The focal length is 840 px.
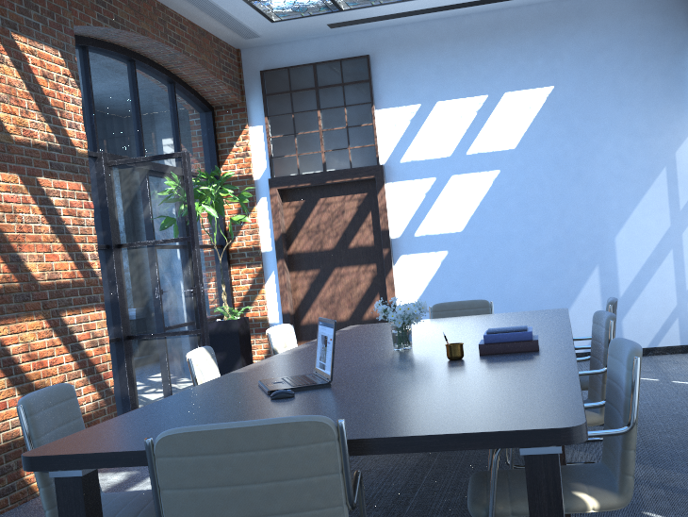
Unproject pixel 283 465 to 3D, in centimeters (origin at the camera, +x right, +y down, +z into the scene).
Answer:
(-17, 56, 227)

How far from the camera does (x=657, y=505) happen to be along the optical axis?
398 cm

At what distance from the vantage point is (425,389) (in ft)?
10.6

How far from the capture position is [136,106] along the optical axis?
334 inches

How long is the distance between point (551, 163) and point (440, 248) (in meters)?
1.57

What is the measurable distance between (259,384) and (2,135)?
117 inches

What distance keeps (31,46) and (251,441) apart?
15.5ft

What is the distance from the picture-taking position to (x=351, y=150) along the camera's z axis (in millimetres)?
9811

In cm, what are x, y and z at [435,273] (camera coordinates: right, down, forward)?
(107, 17, 963)

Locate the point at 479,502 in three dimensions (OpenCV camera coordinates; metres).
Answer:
(0.50, 0.90, 3.04)

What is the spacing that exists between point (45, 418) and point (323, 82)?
23.0 ft

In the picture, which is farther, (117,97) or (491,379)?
(117,97)

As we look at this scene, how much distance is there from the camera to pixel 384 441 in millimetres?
2408

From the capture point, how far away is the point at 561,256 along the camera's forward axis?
9278mm

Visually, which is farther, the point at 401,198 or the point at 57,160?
the point at 401,198

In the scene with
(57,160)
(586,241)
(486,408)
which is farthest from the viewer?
(586,241)

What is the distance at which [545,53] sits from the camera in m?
9.29

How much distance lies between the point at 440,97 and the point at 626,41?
211 centimetres

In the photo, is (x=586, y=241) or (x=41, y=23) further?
(x=586, y=241)

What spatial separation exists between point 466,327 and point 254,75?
5.47m

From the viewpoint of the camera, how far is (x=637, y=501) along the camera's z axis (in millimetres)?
4069

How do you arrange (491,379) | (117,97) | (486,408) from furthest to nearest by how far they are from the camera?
1. (117,97)
2. (491,379)
3. (486,408)

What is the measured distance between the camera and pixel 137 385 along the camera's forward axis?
25.3ft
